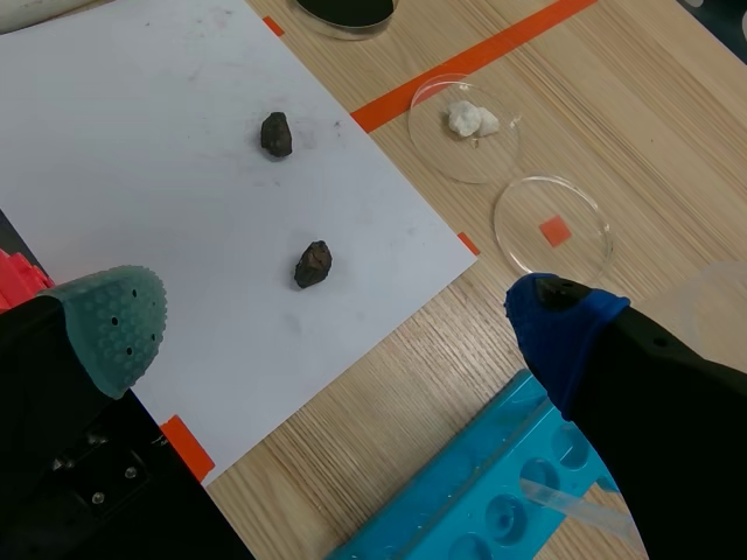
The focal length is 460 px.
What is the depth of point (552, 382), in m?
0.098
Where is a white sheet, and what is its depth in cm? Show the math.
Position in the image: (151, 151)
Edges: (94, 271), (317, 81)
Size in the image = √((317 − 94)² + (271 − 81)²) = 293 px
Physical size ≈ 19.9 cm
Distance = focal length × physical size / size in the image = 460 × 19.9 / 293 = 31.2 cm
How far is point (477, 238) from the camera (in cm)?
32.3
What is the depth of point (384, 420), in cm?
26.8
